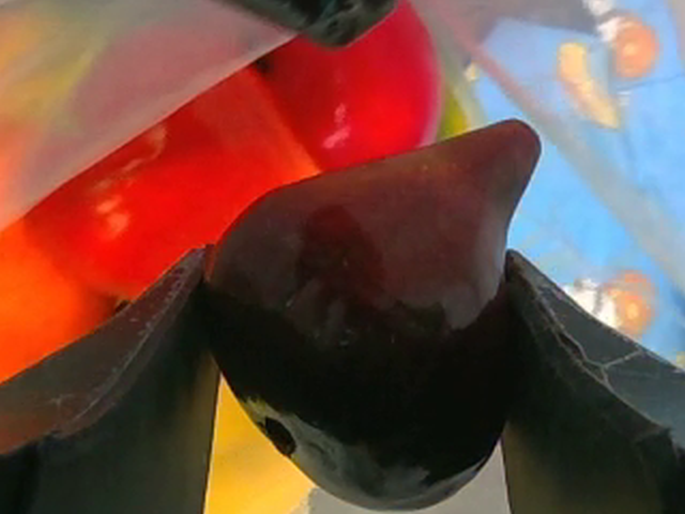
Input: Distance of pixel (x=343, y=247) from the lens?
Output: 11.9 centimetres
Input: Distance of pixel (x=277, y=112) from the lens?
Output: 19.5 centimetres
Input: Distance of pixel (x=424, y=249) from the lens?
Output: 12.1 centimetres
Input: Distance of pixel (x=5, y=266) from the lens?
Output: 19.6 centimetres
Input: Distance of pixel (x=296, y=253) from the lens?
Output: 12.0 centimetres
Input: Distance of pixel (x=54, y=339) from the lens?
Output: 20.5 centimetres
